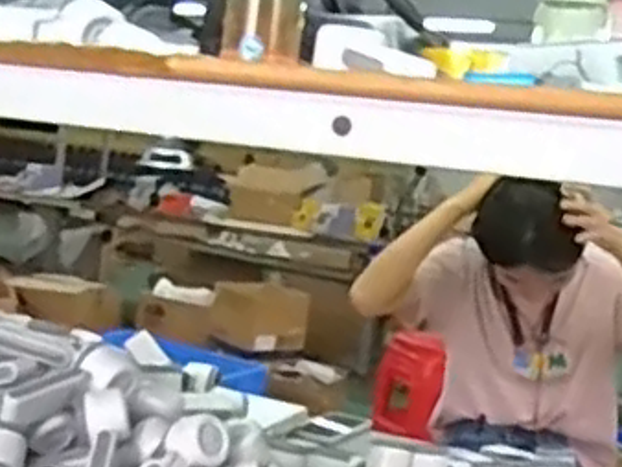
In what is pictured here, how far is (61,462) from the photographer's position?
1221mm

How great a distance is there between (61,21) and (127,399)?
1.480ft

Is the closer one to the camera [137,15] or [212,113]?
[212,113]

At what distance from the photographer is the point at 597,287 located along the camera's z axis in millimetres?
1935

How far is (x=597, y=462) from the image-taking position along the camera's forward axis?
6.470 ft

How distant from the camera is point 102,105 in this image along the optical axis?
75.4 cm

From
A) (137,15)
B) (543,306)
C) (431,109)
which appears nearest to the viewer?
(431,109)

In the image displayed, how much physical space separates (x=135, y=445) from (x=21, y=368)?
15.8cm

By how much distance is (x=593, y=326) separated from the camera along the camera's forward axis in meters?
1.935

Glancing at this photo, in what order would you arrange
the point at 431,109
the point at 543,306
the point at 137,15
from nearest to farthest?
1. the point at 431,109
2. the point at 137,15
3. the point at 543,306

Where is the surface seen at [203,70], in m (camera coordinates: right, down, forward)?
(-0.075, -0.114, 0.756)

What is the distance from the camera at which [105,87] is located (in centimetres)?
75.8

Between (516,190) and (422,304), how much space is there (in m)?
0.333

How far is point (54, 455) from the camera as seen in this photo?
121.6cm

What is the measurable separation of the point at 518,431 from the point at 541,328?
0.192m

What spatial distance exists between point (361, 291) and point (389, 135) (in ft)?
3.855

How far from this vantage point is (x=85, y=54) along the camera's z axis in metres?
0.790

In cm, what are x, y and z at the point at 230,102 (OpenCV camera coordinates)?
(-5.6, -9.2, 75.5)

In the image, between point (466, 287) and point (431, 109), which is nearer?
point (431, 109)

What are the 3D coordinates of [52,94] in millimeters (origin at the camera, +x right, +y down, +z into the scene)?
(-181, -98, 763)

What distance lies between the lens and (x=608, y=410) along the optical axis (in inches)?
77.35

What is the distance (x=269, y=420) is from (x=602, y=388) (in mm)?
644
